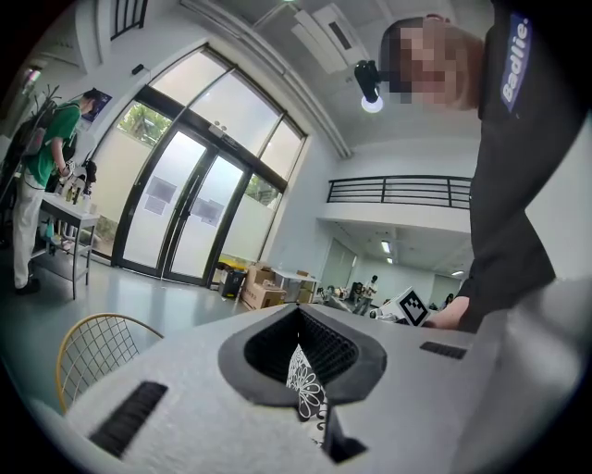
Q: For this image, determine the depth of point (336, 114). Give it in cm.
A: ~319.7 cm.
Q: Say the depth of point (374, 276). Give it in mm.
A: ~4313 mm.
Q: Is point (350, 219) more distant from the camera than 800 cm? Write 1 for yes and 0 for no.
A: 0
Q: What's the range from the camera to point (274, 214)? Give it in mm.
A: ~3147 mm.
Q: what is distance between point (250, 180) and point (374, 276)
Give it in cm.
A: ~469.6 cm.
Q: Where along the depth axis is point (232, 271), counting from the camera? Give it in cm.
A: ~223.9 cm.
